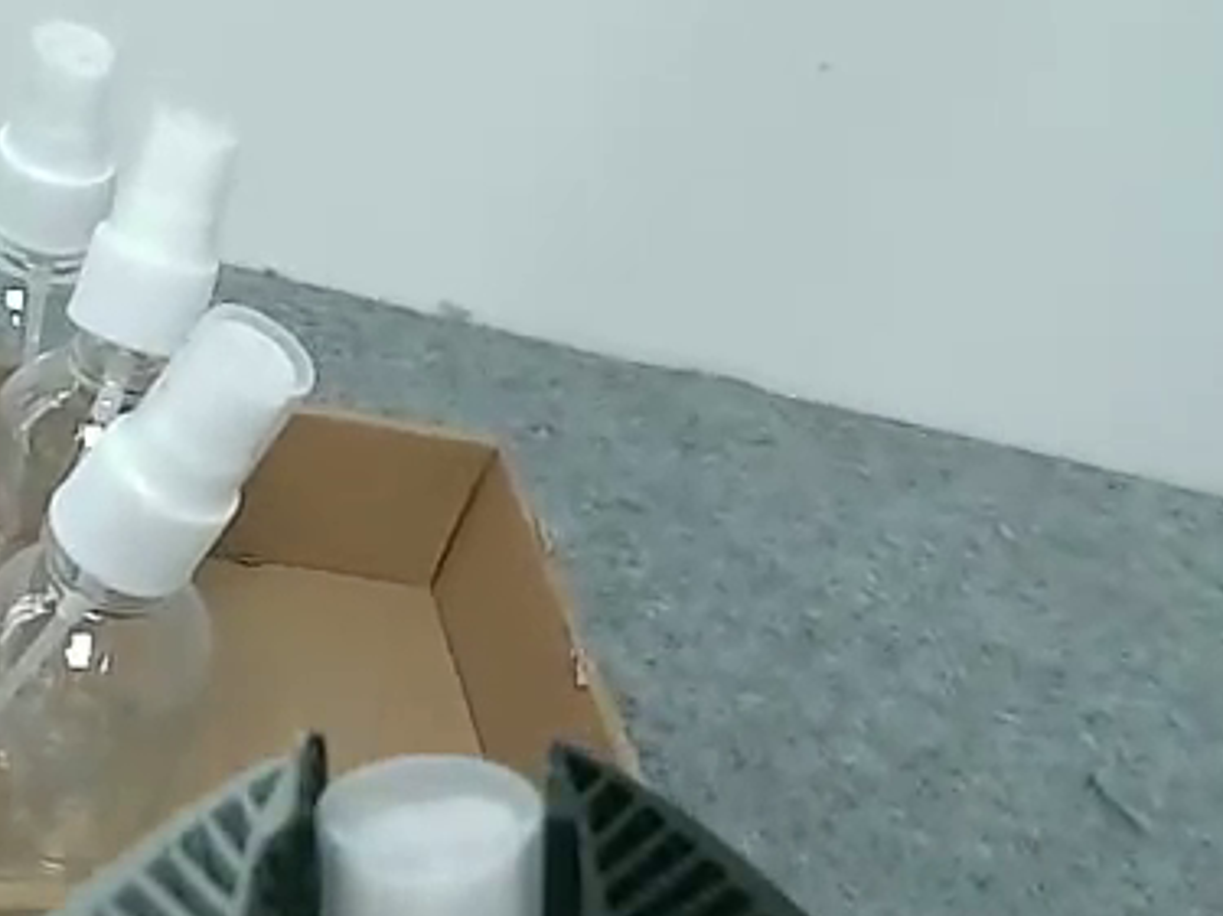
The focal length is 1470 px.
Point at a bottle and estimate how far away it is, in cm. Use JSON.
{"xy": [73, 673], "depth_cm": 22.8}
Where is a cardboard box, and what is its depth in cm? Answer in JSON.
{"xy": [379, 585], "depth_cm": 40.4}
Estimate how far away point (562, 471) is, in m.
0.490
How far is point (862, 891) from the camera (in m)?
0.386
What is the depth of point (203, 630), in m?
0.240
